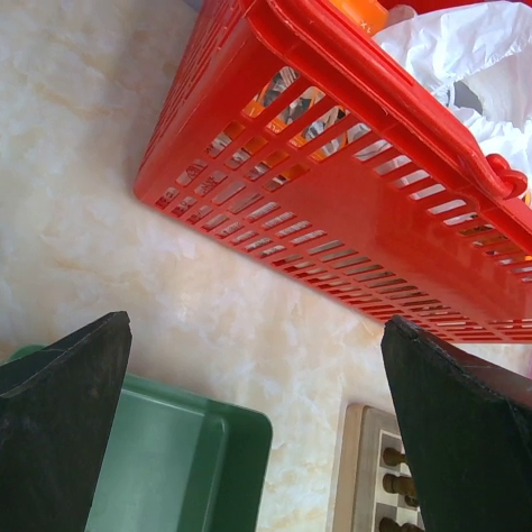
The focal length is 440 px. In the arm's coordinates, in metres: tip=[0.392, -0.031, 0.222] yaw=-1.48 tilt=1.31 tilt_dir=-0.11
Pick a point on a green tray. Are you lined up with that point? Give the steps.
Green tray: pixel (185, 455)
Where the gripper would land if it went straight down: (85, 383)
Offset right in the picture ~ 0.082 m
Offset up in the picture ~ -0.048 m
Picture right, in the arm's axes = (cos(yaw), sin(yaw)) = (cos(-1.48), sin(-1.48)) = (0.091, -0.996)
Picture up, in the arm's axes = (-sin(yaw), cos(yaw)) = (0.996, 0.091)
Move = offset right * picture right + offset up * picture up = 0.082 * (0.091, -0.996) + (-0.048) * (0.996, 0.091) = (-0.040, -0.086) m
Target = tip + move = (0.392, -0.031) + (-0.040, -0.086) = (0.352, -0.117) m
Distance to move = sqrt((-0.040)**2 + (-0.086)**2) = 0.095 m
Lined up (within 0.02 m)? 0.095 >= 0.02, so no
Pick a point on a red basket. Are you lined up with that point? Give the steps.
Red basket: pixel (445, 251)
Where the gripper would land if it went straight down: (85, 383)
Offset right in the picture ~ 0.187 m
Offset up in the picture ~ 0.085 m
Picture right, in the arm's axes = (cos(yaw), sin(yaw)) = (cos(-1.48), sin(-1.48)) = (0.091, -0.996)
Picture up, in the arm's axes = (-sin(yaw), cos(yaw)) = (0.996, 0.091)
Move = offset right * picture right + offset up * picture up = 0.187 * (0.091, -0.996) + 0.085 * (0.996, 0.091) = (0.102, -0.179) m
Target = tip + move = (0.392, -0.031) + (0.102, -0.179) = (0.494, -0.210) m
Distance to move = sqrt(0.102**2 + (-0.179)**2) = 0.206 m
Lined up (within 0.02 m)? 0.206 >= 0.02, so no
